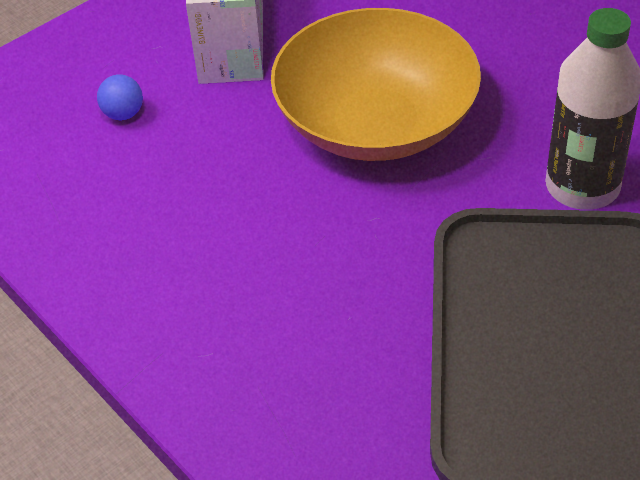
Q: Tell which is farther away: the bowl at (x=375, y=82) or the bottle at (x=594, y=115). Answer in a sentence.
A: The bowl lies farther out.
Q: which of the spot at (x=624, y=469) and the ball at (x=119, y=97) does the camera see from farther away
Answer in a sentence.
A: The farther one is the ball at (x=119, y=97).
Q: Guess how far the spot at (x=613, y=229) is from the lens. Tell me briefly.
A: 38.6in from the camera.
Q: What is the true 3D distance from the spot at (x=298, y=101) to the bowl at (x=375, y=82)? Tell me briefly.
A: Roughly 3.1in in a straight line.
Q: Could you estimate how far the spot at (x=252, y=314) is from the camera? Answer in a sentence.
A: The camera is 37.2in from the spot at (x=252, y=314).
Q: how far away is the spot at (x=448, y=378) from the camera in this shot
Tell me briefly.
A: Somewhere near 35.2in.
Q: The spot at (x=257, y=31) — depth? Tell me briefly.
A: Roughly 42.5in from the viewpoint.
